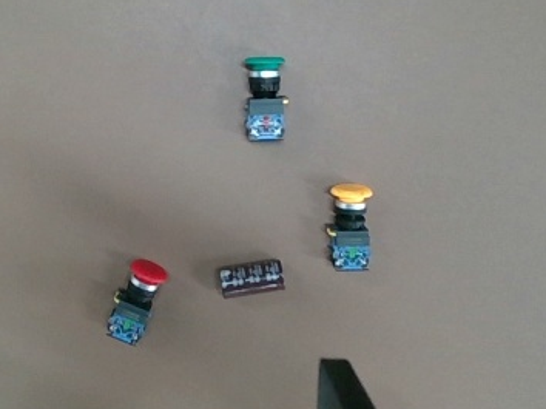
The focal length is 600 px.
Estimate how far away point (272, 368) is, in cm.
61.3
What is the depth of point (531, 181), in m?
0.584
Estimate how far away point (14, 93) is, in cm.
59.1
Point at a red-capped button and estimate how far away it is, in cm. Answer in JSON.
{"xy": [145, 270], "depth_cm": 58.3}
